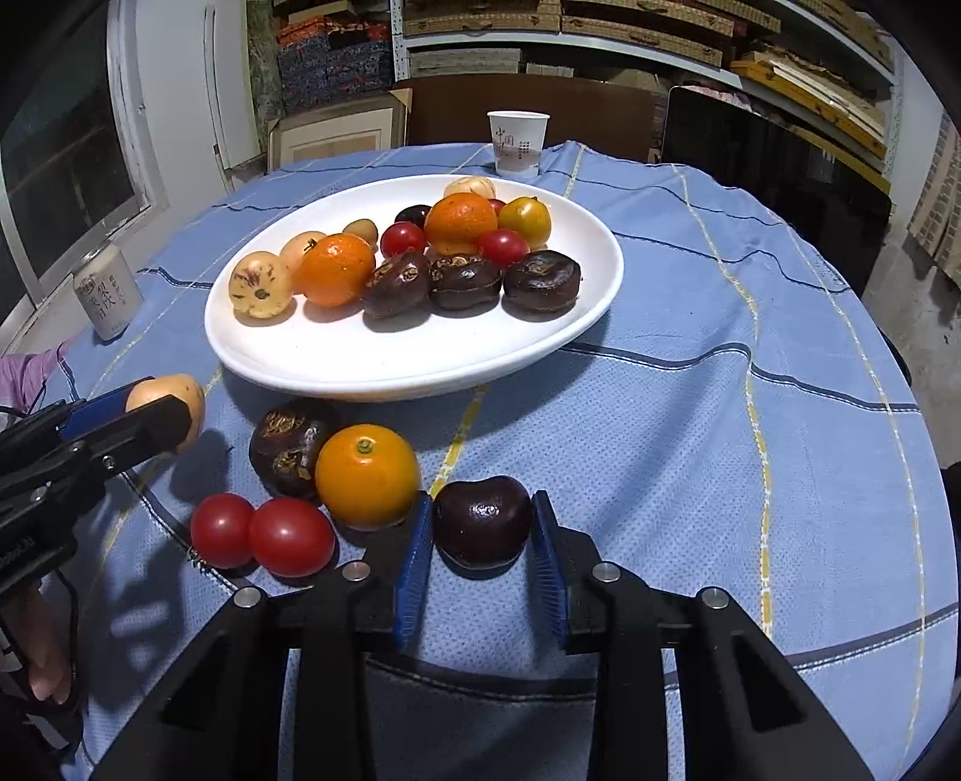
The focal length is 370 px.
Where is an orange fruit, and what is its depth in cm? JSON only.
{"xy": [367, 476], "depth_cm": 10.6}
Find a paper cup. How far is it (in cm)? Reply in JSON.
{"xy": [518, 143], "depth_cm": 34.3}
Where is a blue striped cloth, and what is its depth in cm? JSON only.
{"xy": [721, 421], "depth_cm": 14.9}
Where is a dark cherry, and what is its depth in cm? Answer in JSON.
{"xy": [482, 521], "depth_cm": 10.7}
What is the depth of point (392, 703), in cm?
8.9
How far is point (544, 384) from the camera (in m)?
0.172
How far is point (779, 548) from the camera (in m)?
0.113
